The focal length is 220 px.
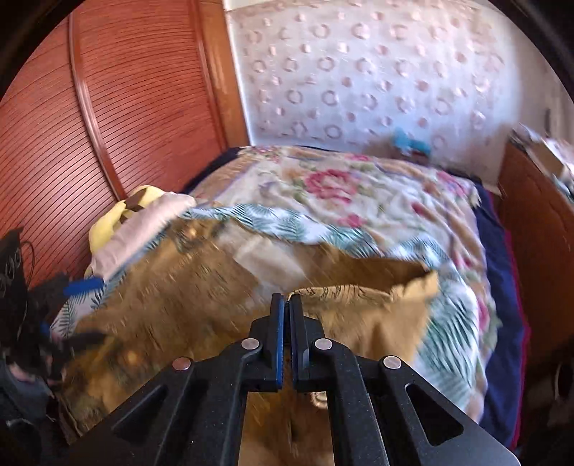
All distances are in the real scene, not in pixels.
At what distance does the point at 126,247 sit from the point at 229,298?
0.272 m

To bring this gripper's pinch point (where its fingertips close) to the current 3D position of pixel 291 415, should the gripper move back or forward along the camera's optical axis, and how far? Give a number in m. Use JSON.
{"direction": "forward", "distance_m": 0.039}

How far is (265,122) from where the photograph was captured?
1.907 m

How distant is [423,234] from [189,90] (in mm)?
1256

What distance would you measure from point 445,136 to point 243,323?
186.4cm

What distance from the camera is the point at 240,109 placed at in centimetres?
188.2

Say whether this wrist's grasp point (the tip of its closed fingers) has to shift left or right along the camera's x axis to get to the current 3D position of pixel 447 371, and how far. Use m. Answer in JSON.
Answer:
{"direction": "right", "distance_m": 0.178}

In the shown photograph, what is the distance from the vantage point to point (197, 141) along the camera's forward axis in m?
1.039

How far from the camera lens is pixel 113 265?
342mm

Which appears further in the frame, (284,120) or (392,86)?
(284,120)

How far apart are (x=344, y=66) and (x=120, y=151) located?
1.608 meters

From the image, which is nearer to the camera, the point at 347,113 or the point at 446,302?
the point at 446,302

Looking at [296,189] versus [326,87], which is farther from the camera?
[326,87]

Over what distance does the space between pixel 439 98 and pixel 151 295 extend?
1935 millimetres

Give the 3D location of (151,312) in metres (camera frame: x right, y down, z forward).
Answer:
(-0.199, 0.100, 0.271)

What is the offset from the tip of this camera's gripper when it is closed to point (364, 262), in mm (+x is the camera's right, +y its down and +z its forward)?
(103, -12, 160)

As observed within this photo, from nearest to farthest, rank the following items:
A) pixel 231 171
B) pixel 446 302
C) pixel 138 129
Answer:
pixel 446 302 < pixel 138 129 < pixel 231 171

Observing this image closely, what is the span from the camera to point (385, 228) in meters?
0.740

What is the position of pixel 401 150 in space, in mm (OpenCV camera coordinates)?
(868, -722, 1439)

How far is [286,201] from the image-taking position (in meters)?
0.909

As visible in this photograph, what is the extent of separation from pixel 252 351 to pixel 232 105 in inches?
88.19

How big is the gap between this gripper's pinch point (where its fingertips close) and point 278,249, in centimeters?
21.2

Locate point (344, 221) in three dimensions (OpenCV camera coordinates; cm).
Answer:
(20.5, -8.2, 78.6)

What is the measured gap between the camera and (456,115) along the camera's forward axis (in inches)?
43.22

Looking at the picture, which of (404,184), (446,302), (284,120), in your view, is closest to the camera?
(446,302)

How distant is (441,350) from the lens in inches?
7.52

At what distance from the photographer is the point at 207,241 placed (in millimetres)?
367
